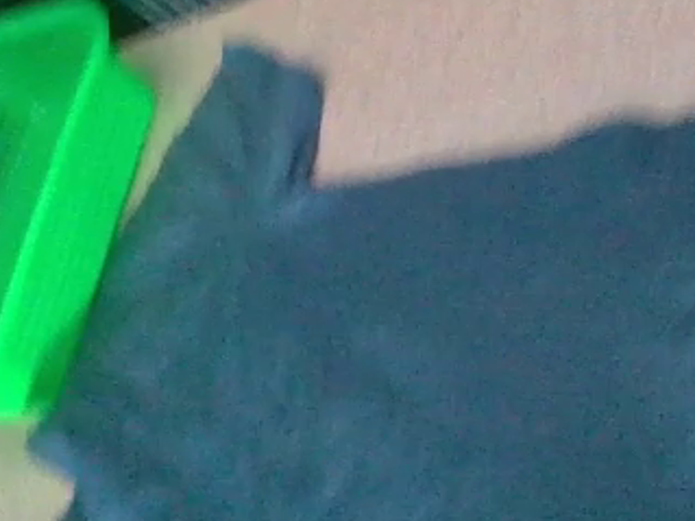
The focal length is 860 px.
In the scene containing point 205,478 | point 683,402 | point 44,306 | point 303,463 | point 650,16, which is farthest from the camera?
point 44,306

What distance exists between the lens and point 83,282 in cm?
71.1

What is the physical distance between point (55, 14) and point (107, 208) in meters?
0.175

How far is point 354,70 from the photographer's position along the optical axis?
626 millimetres

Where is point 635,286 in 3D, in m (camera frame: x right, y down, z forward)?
(0.151, 0.013, 0.447)

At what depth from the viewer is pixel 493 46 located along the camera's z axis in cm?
55.4

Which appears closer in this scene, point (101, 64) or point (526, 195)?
point (526, 195)

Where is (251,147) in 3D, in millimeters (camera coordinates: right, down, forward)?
(-75, -89, 665)

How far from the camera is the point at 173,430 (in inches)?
24.40

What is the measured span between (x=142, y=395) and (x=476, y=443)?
0.285 metres

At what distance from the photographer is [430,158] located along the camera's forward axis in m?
0.557

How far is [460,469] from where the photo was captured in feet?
1.561

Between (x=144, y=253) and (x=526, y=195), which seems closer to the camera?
(x=526, y=195)

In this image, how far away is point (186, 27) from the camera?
0.776 meters

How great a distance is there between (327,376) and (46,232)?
0.862 ft

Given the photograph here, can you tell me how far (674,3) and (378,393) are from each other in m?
0.290

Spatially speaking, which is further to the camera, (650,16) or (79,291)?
(79,291)

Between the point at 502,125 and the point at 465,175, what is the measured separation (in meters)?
0.039

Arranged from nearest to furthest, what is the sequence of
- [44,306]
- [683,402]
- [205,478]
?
[683,402], [205,478], [44,306]

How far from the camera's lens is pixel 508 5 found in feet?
1.827

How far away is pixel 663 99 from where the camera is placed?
18.47 inches

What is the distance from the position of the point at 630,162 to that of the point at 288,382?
25.8 centimetres

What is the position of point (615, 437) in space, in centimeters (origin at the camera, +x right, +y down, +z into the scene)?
(13.4, 8.8, 43.0)
